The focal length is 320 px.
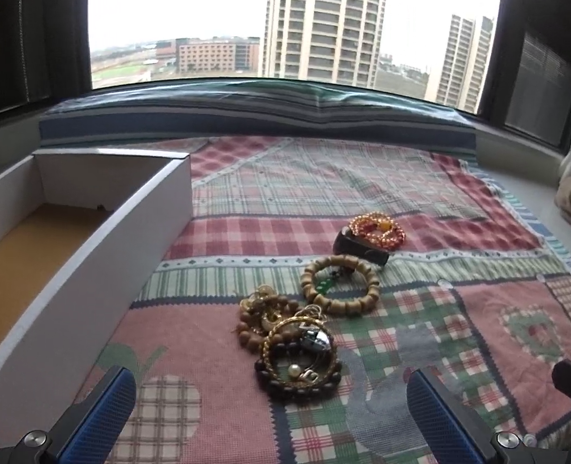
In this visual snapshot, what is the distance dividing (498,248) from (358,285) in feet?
0.995

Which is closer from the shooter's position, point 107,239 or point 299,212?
point 107,239

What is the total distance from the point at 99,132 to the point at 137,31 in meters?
0.291

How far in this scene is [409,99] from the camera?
836 mm

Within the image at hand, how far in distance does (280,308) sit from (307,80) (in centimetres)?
69.7

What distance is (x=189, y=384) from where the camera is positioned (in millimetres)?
236

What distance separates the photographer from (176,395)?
0.225 metres

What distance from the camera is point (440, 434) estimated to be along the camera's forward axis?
75 mm

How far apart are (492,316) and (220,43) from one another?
809 mm

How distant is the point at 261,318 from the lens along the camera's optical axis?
0.301 meters

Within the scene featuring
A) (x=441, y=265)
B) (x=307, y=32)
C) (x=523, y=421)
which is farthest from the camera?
(x=307, y=32)

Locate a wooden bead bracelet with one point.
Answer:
(341, 285)

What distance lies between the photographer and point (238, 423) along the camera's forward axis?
21.3 centimetres

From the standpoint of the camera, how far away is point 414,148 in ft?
2.606

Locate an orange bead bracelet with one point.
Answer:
[378, 230]

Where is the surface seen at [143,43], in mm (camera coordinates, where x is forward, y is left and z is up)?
(673, 347, 497)

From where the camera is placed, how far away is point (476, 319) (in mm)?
328

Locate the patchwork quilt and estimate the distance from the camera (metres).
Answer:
(188, 434), 0.199 metres

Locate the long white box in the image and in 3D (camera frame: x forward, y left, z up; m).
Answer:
(72, 298), at (0.202, 0.159, -0.045)

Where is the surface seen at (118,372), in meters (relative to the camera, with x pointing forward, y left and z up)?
(0.089, 0.055, -0.045)

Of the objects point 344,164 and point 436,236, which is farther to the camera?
point 344,164
